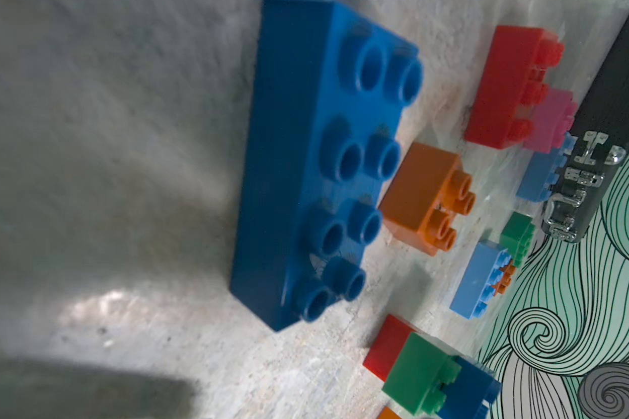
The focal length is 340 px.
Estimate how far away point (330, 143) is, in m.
0.066
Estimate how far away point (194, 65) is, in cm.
6.1
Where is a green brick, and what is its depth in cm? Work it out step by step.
Pixel: (424, 369)
Edge pixels: (405, 408), (438, 347)
Size in the image = √((438 − 405)² + (408 − 347)²) = 69 px
Physical size ≈ 3.3 cm
Depth = focal length × physical size ÷ size in the image = 340 × 3.3 ÷ 69 = 16.3 cm
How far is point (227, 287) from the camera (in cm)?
9.0
